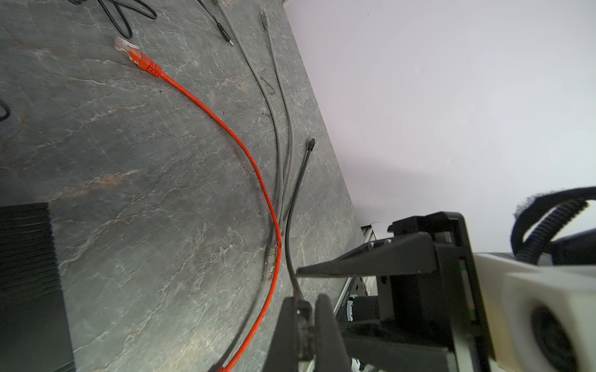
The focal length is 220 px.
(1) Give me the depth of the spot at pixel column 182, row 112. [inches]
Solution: 10.4 inches
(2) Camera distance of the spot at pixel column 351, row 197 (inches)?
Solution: 28.2 inches
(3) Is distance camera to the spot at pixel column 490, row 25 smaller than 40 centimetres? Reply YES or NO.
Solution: NO
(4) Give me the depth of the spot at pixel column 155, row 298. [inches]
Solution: 7.6 inches
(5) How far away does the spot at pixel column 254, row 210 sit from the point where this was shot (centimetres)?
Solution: 31.8 centimetres
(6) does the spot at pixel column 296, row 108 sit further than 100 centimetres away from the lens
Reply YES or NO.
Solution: NO
